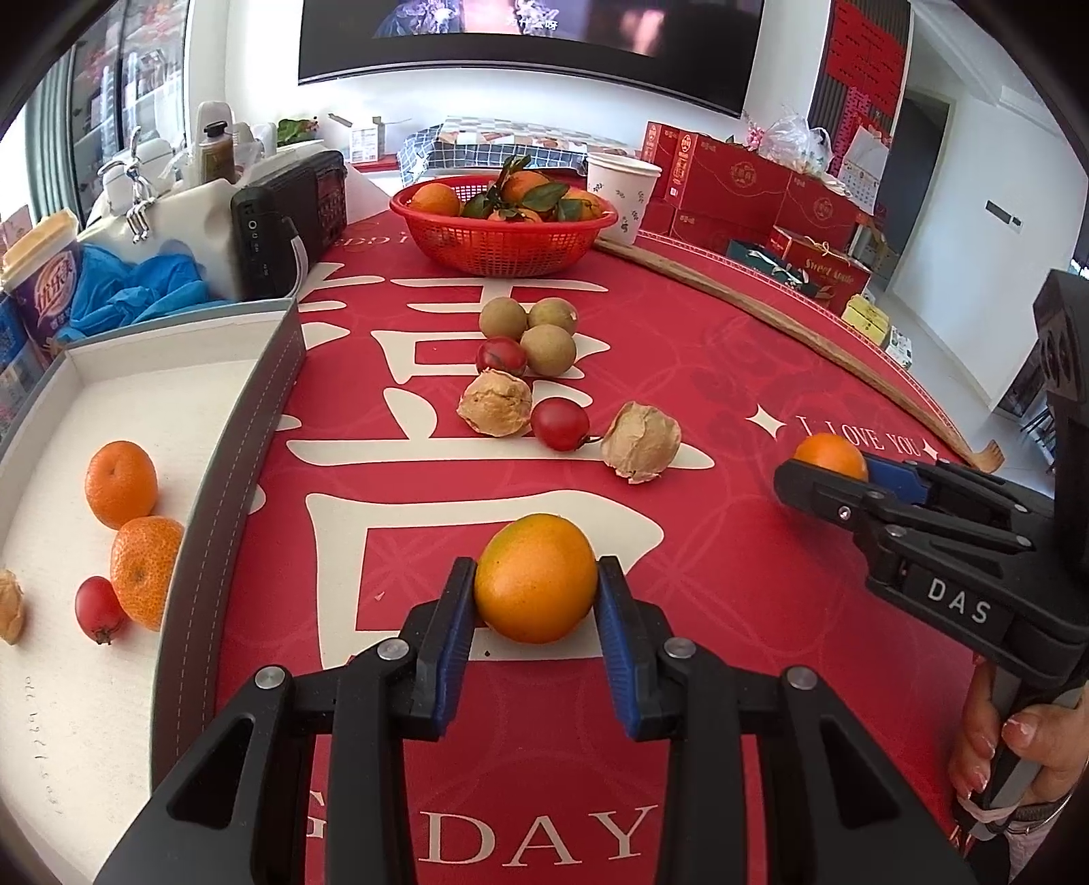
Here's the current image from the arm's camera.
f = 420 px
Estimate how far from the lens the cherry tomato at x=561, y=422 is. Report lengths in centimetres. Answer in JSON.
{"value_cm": 15.9}

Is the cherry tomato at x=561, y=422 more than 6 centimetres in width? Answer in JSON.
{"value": false}

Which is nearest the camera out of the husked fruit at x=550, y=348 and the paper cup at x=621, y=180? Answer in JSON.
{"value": "husked fruit"}

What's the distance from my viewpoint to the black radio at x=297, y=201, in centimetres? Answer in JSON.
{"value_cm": 20.9}

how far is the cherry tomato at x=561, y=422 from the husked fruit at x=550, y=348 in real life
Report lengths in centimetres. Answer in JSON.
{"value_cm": 4.7}

